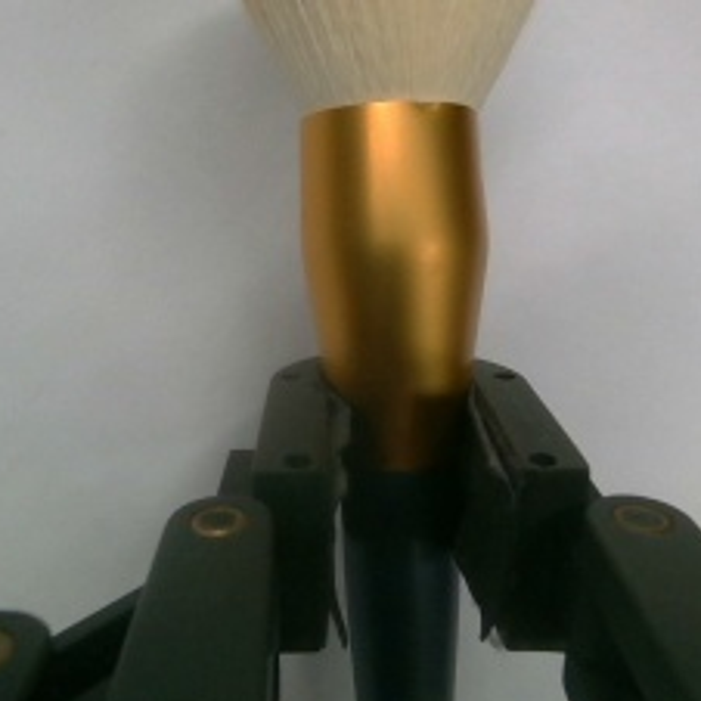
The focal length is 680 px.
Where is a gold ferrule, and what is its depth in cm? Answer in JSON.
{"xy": [395, 234], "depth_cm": 7.2}
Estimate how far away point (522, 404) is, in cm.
7.7
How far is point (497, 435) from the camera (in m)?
0.07
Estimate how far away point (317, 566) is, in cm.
6.6
